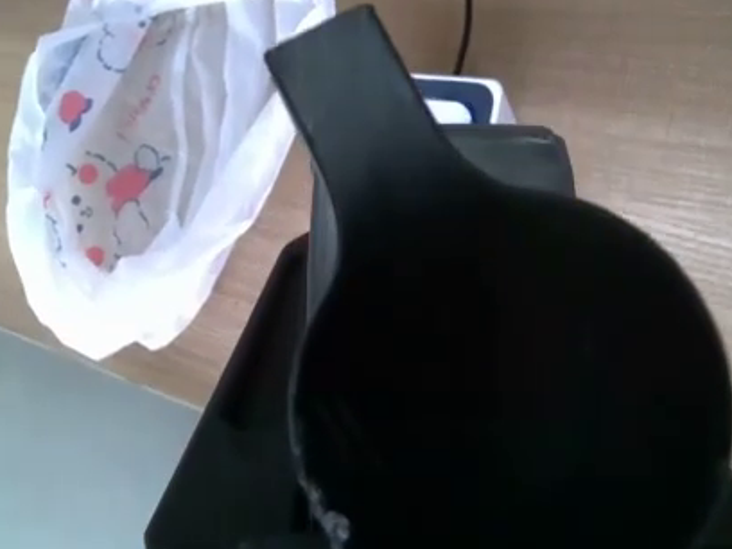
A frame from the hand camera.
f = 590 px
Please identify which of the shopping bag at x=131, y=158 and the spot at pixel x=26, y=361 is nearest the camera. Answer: The shopping bag at x=131, y=158
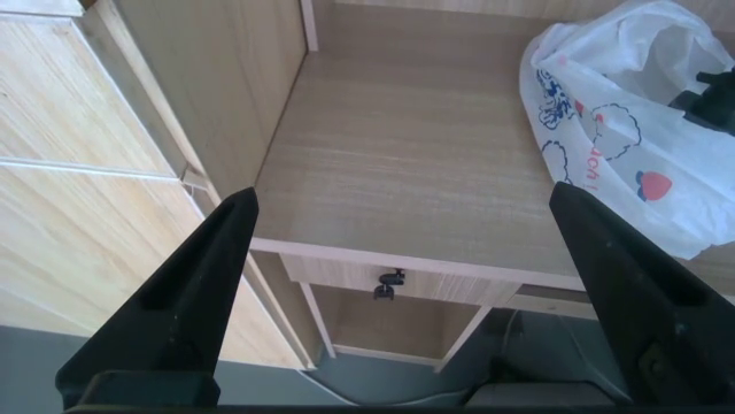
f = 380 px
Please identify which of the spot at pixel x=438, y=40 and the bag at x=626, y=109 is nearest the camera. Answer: The bag at x=626, y=109
